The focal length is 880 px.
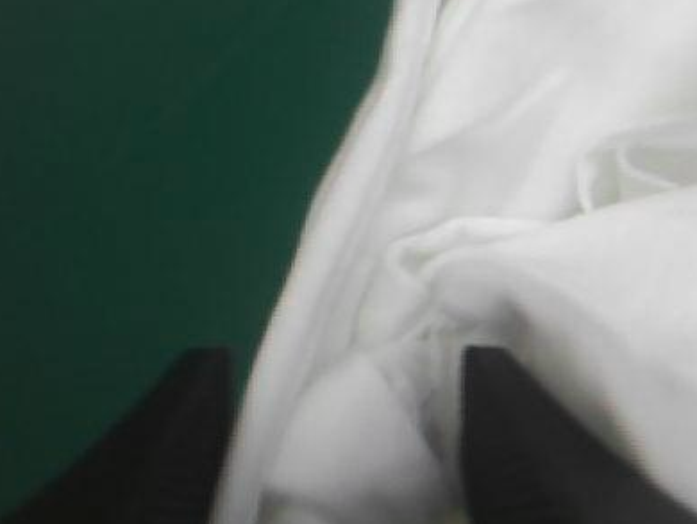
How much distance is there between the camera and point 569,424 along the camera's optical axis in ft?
0.321

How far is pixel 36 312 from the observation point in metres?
0.339

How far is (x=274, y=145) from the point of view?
11.48 inches

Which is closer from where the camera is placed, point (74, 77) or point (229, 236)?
point (229, 236)

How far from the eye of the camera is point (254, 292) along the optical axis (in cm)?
28.1

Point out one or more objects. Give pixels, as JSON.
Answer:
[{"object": "T-shirt", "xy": [653, 149]}]

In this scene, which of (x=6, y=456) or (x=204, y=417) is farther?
(x=6, y=456)

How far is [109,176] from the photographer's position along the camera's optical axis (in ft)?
1.099

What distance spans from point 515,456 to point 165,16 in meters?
0.286

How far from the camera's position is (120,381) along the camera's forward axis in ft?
1.000

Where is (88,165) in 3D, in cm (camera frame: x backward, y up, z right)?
(-34.4, 3.8, -10.2)

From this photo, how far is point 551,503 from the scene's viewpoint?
8.5cm

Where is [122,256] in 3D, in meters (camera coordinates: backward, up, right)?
(-0.320, 0.002, -0.082)

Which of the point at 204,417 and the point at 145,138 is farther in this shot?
the point at 145,138

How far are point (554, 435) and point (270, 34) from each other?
0.237 metres

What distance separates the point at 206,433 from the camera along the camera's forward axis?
0.355 ft

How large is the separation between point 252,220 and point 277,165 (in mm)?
20
